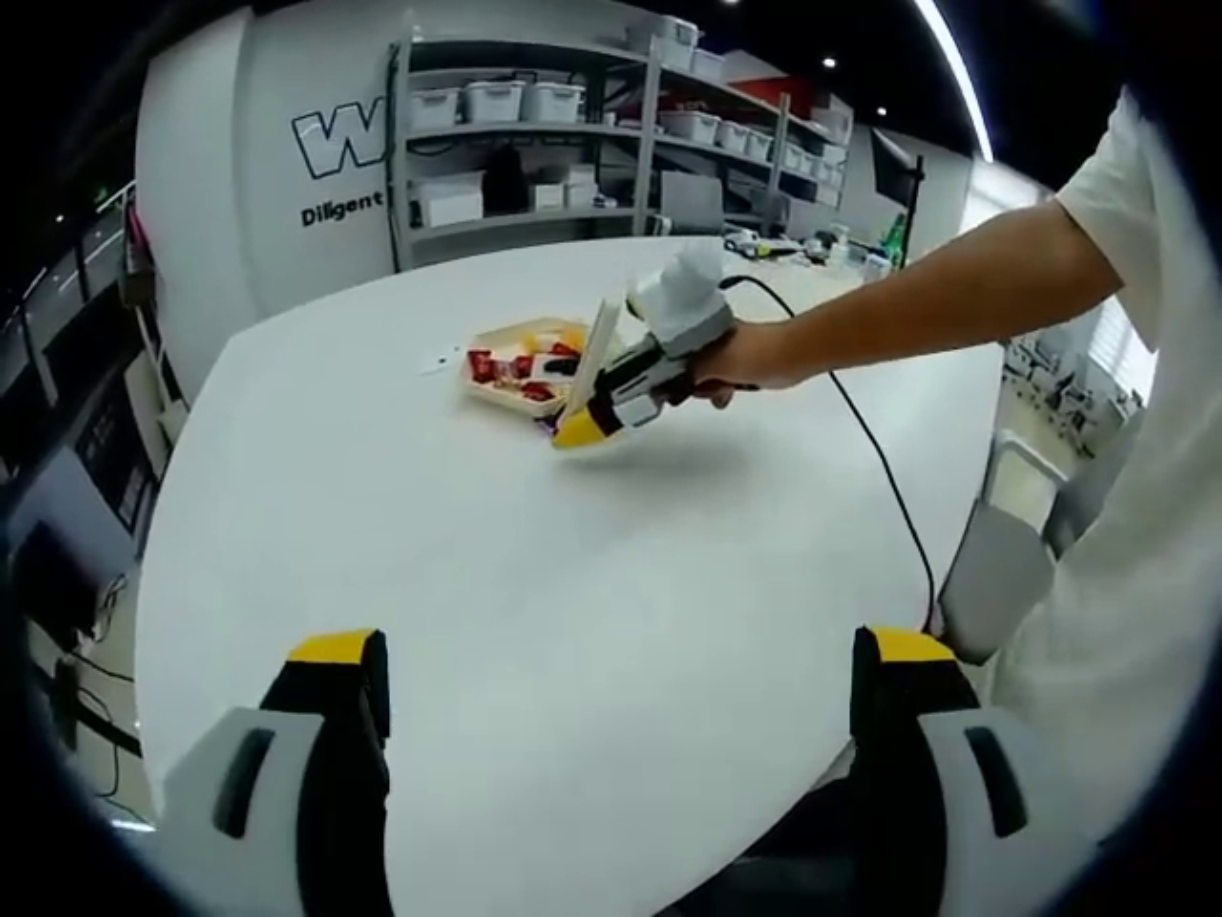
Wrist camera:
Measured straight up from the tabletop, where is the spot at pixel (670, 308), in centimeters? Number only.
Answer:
15.0
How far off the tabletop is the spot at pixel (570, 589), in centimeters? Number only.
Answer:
0.0
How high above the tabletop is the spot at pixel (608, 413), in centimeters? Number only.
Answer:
6.1
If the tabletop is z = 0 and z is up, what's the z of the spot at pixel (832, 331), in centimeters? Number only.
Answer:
15.9
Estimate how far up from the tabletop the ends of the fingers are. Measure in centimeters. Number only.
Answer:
13.4
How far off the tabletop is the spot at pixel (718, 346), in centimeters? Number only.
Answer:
12.1
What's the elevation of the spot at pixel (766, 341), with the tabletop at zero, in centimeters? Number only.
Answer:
13.3
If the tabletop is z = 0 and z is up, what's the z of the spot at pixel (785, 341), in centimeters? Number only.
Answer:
13.8
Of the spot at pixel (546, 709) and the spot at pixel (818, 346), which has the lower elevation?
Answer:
spot at pixel (546, 709)
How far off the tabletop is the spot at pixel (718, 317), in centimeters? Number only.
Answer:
14.6
